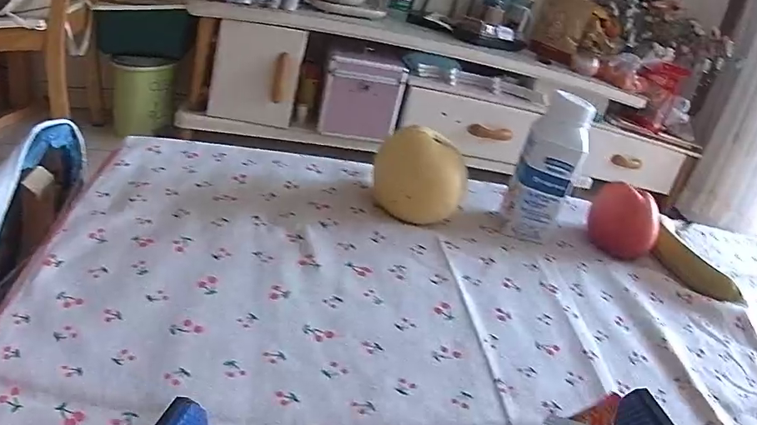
Which object has less sideways clearance from the picture's right border, the yellow pear at (420, 173) or the red wrapper at (595, 409)?
the red wrapper
To guard the yellow pear at (420, 173) against a sideways collision with the chair at (2, 247), on which side of the yellow pear at (420, 173) should a bumper go, left or right?
left
Suppose the chair at (2, 247) and the white bottle at (548, 180) switched positions. On which side of the white bottle at (548, 180) would the chair at (2, 247) then be, right or left?
right
Suppose the image is cut down the middle and the two halves trade places. Would the red wrapper at (595, 409) then sit in the right-hand half?
no
If this image loads line by line from the top down, which of the red wrapper at (595, 409) or the red apple at (624, 219) appears on screen first?
the red apple
Starting from the centre of the picture, which direction leads toward the banana at (698, 269), right or left?
right
